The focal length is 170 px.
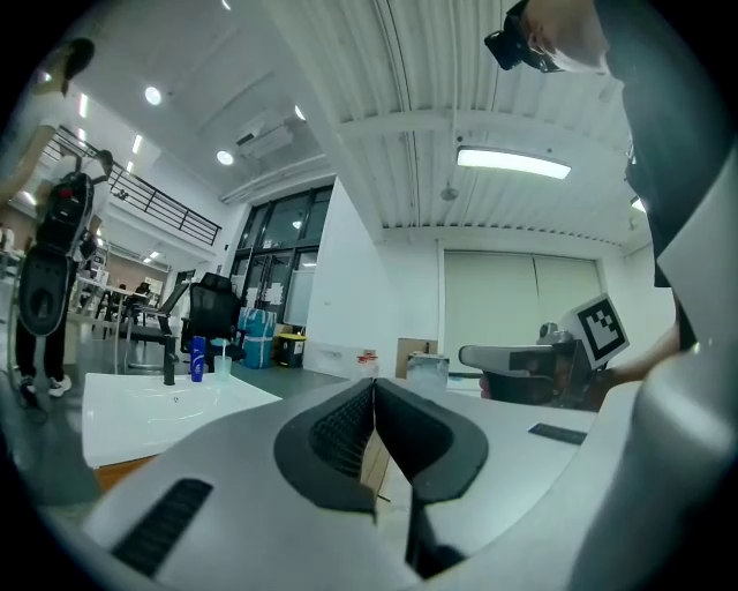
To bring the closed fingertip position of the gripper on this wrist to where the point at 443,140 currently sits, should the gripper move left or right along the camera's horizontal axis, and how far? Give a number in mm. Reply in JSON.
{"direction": "right", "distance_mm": 678}

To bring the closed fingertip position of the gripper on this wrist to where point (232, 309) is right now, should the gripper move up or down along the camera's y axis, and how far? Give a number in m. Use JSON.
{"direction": "down", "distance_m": 0.111}

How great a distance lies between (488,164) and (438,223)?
154.9 cm

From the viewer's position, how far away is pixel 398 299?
274.3cm

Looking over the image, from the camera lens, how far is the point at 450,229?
266.3 centimetres

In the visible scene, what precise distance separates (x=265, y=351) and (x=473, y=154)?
334.8 cm

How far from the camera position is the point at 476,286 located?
2.570 meters

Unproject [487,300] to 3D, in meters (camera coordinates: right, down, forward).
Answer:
(1.888, 0.100, 2.484)

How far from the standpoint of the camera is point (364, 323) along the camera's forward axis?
9.192 ft

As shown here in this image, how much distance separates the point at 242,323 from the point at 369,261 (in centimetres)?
228.5

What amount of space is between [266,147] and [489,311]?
613.3 cm

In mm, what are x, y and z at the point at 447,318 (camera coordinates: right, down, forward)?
(1232, 368, 2576)

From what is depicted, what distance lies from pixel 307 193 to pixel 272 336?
12.997ft

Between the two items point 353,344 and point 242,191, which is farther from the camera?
point 242,191

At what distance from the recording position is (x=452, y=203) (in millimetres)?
2111

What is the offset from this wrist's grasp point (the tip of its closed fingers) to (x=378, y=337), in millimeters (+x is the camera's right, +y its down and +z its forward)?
(148, 624, 2580)

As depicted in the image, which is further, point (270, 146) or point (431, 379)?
point (270, 146)

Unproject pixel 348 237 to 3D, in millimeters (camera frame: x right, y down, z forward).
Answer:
(-383, -1099, 3250)

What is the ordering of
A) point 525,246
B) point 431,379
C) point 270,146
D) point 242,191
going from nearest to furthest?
point 431,379 → point 525,246 → point 270,146 → point 242,191

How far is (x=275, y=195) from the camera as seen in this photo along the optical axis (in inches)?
173.57

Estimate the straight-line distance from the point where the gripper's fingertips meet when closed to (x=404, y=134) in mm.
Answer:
1949

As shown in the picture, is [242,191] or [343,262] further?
[242,191]

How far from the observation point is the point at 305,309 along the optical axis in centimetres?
353.9

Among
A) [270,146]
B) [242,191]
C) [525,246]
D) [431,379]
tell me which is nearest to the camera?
[431,379]

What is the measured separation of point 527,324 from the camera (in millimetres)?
2226

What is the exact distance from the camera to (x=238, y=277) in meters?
4.213

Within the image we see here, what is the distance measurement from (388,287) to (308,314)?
1.519m
